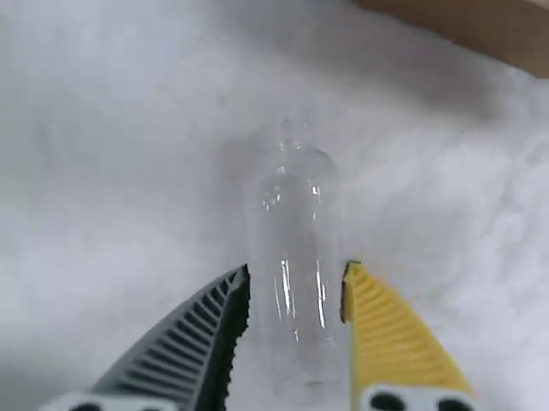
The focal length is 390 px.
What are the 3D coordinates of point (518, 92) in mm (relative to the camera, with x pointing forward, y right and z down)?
(176, 110, -51)

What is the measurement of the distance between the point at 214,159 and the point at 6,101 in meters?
0.086

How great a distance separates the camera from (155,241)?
0.559ft

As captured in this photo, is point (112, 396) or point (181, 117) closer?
point (112, 396)

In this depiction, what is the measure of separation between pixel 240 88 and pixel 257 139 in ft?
0.074

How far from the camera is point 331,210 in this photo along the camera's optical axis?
6.93 inches

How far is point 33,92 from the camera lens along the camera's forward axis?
6.19 inches

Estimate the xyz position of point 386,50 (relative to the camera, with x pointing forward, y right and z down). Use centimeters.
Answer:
(16.9, 4.8, -6.7)

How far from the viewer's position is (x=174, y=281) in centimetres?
17.3

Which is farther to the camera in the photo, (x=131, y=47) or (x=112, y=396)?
(x=131, y=47)

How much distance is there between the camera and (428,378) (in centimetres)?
7.9

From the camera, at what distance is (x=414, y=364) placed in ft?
0.275

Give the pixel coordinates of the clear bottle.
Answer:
[293,215]

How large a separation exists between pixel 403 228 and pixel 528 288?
0.237ft

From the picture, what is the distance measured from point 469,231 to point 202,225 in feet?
0.408

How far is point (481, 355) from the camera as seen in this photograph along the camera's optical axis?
19.4 cm

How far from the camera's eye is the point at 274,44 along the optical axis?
16.3 cm

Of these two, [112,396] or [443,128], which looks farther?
[443,128]
